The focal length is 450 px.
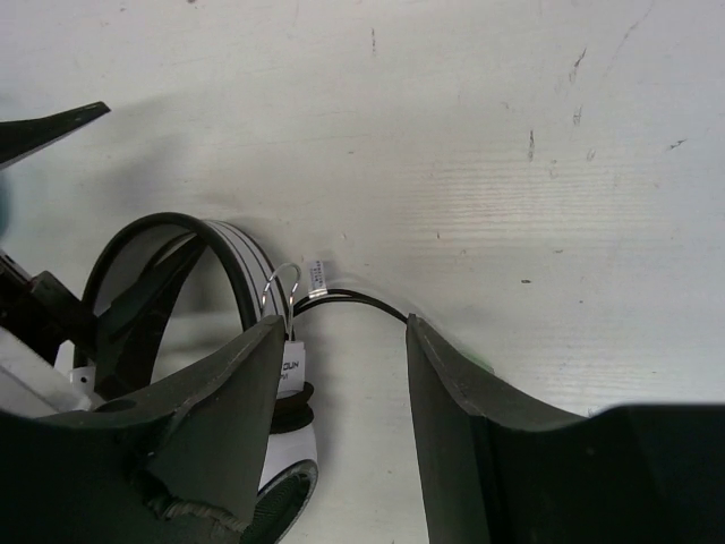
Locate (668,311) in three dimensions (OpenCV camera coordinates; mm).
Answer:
(149, 16, 214)

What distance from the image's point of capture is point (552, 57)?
222mm

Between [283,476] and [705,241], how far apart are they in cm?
23.0

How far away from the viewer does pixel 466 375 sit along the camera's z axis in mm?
95

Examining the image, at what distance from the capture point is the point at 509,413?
7.3cm

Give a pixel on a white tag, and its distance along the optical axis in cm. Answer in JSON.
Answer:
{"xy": [317, 277], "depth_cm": 27.0}

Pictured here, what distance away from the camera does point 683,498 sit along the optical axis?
30 millimetres

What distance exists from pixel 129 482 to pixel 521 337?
214 millimetres

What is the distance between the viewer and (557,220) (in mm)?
226

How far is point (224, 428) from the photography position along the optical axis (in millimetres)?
88

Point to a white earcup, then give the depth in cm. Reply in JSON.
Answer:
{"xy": [290, 451], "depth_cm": 22.0}

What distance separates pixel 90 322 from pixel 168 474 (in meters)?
0.21

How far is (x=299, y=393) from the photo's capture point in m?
0.24

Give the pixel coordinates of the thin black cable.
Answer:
(354, 297)

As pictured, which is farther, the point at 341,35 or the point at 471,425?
the point at 341,35

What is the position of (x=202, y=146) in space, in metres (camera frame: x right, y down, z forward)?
(-0.105, -0.086, 0.288)

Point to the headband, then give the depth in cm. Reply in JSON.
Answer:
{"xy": [232, 255], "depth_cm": 22.8}

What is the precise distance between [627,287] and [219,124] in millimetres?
255

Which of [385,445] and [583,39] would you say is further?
[385,445]

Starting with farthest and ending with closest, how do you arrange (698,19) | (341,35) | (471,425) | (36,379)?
(341,35) > (698,19) > (36,379) > (471,425)

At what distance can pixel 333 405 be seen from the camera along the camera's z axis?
0.27 meters
